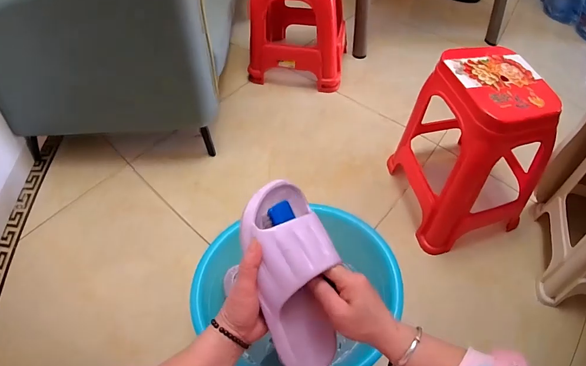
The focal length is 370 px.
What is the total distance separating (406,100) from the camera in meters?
1.504

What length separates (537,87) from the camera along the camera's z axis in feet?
2.489

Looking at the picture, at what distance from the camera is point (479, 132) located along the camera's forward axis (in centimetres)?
73.5

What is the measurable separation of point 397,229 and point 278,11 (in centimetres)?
114.9

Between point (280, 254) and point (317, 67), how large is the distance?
42.74 inches

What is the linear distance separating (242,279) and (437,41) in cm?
200.0

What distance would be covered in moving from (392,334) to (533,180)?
827mm

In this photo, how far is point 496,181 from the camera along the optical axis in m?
1.015

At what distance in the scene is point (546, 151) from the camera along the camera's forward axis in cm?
80.2

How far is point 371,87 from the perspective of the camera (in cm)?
153.8

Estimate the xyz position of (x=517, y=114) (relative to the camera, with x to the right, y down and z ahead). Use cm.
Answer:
(51.9, -13.2, 70.5)

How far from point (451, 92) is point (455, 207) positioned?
29.3 centimetres

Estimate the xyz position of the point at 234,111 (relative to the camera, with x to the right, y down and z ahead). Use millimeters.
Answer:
(-228, -278, 1391)

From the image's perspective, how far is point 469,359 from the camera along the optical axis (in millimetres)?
343

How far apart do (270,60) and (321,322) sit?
115.8cm

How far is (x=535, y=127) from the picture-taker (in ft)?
2.411

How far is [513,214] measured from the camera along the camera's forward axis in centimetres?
102.9

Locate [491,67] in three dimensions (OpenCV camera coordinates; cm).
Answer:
(52.2, -26.9, 80.0)
